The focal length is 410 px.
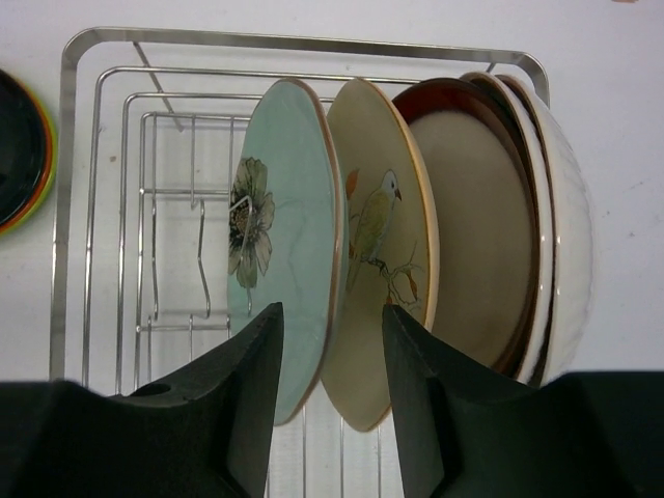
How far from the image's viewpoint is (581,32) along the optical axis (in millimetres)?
405

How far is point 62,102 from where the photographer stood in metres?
0.235

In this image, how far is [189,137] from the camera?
350 millimetres

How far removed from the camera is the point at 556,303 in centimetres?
15.2

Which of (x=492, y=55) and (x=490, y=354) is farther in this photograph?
(x=492, y=55)

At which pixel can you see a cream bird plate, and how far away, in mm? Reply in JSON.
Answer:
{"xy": [389, 239], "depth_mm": 223}

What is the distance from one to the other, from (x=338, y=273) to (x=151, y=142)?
266mm

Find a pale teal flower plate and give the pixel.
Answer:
(280, 239)

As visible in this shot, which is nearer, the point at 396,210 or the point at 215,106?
the point at 396,210

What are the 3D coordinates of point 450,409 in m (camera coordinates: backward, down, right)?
(-0.063, 0.024, 0.018)

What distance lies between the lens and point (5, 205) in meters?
0.307

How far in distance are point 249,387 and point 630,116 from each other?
0.475 m

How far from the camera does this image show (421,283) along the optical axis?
0.177m

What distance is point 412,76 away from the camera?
37.9 centimetres

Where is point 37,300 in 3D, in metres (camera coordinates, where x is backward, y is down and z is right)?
(-0.326, 0.039, -0.242)

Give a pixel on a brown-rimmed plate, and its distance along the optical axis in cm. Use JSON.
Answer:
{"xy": [467, 228], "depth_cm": 21.5}

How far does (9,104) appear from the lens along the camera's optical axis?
12.35 inches

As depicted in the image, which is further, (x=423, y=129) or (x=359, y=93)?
(x=423, y=129)

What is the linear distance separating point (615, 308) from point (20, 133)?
54.0 centimetres

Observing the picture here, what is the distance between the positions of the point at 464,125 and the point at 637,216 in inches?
11.50
